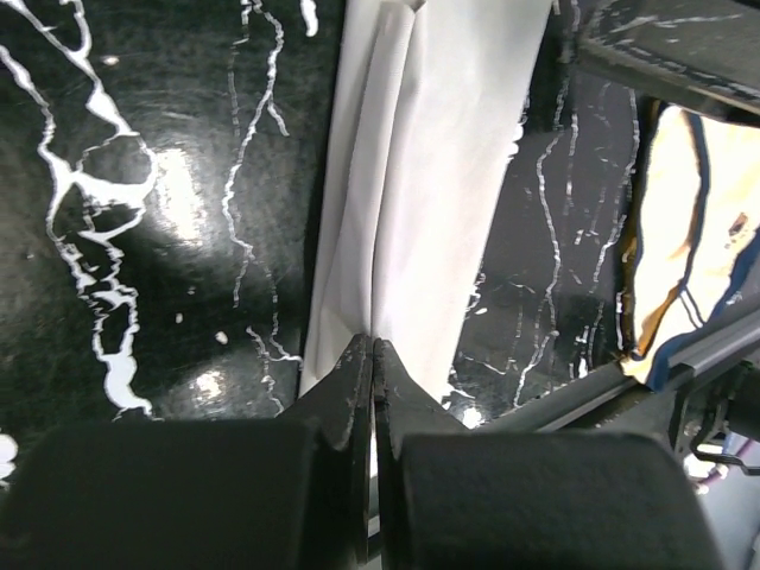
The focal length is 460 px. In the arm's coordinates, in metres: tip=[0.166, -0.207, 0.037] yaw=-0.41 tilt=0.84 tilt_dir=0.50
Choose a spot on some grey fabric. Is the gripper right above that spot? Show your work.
Grey fabric: at (420, 151)
Where the gripper would land: (362, 342)
Offset right in the image ≈ 0.036 m
Offset up in the image ≈ 0.063 m
Image right, in the arm's axes = (cos(yaw), sin(yaw)) = (cos(-0.41), sin(-0.41)) = (0.917, -0.399)
Image up, in the arm's axes = (-sin(yaw), cos(yaw)) = (0.399, 0.917)
Move = offset right × image right + offset up × image up = 0.036 × (0.917, -0.399) + 0.063 × (0.399, 0.917) = (0.058, 0.043) m
Goal = tip + move = (0.166, -0.207) + (0.058, 0.043) = (0.224, -0.164) m
Length of the move = √(0.058² + 0.043²) = 0.072 m
Lined up (within 0.02 m)? 0.072 ≥ 0.02, so no
